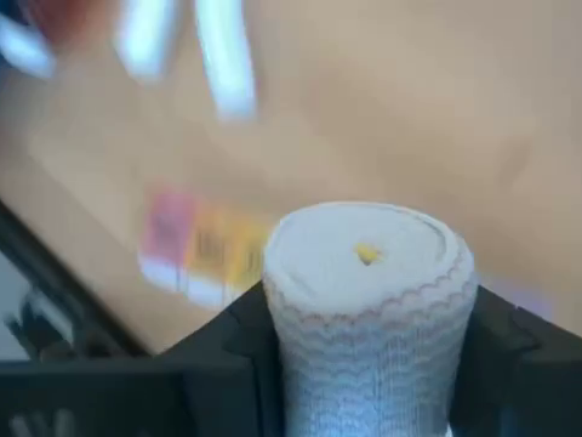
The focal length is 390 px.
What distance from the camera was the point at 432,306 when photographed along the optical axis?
6.6 cm

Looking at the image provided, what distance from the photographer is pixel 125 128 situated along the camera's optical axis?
0.285 meters

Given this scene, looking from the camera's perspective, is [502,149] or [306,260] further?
[502,149]

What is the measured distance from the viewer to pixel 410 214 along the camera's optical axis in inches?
3.57

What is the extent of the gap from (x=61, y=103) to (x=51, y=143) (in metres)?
0.031

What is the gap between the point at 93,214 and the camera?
0.294 metres

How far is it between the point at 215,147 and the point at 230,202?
0.125ft

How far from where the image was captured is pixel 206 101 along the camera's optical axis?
10.42 inches

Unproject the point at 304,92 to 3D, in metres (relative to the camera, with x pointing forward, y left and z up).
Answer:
(0.244, -0.009, 0.078)

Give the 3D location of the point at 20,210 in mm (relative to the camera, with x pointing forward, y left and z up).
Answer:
(318, 210, 6)

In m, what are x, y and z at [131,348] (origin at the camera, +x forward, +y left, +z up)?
(0.282, 0.111, -0.092)

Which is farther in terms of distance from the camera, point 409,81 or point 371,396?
point 409,81

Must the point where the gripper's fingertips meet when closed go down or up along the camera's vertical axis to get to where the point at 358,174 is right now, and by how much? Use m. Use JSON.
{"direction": "up", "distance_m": 0.045}

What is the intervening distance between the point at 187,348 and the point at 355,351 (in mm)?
28

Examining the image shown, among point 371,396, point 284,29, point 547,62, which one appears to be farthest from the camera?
point 284,29

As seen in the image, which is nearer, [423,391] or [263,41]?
[423,391]

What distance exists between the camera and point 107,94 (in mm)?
291

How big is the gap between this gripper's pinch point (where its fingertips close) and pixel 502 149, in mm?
152

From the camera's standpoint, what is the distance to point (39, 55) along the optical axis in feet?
0.920

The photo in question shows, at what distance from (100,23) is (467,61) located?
25.7 cm

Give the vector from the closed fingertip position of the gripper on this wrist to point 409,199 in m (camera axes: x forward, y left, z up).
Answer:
(0.116, -0.051, 0.029)

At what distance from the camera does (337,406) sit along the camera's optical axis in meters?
0.071

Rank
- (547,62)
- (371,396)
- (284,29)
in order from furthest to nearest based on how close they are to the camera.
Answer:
(284,29) > (547,62) > (371,396)

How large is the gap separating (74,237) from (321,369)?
0.931ft

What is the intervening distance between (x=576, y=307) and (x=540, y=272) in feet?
0.084

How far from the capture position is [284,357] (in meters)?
0.075

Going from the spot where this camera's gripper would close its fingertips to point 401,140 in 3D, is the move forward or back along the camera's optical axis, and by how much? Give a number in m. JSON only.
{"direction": "forward", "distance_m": 0.117}
